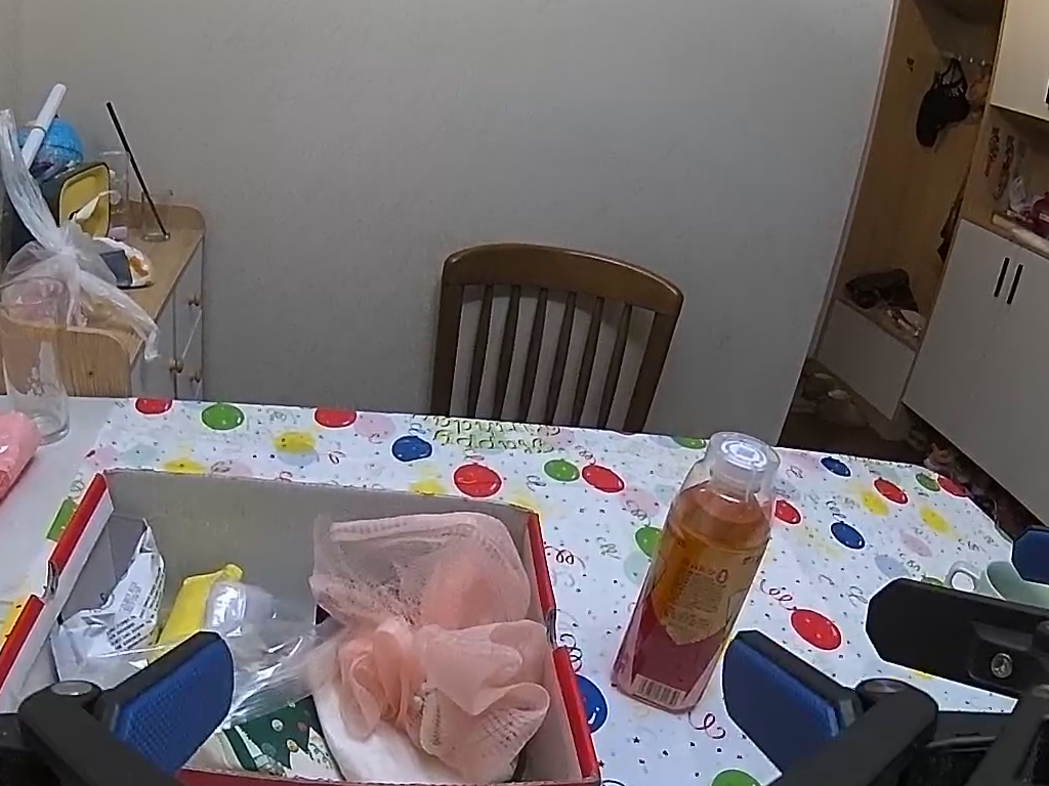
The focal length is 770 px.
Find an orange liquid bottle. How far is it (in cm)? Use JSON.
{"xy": [717, 529], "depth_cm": 41.5}
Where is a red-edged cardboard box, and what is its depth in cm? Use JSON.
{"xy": [205, 524], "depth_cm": 45.5}
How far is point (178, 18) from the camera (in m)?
1.035
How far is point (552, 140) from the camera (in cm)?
126.2
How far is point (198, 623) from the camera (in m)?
0.406
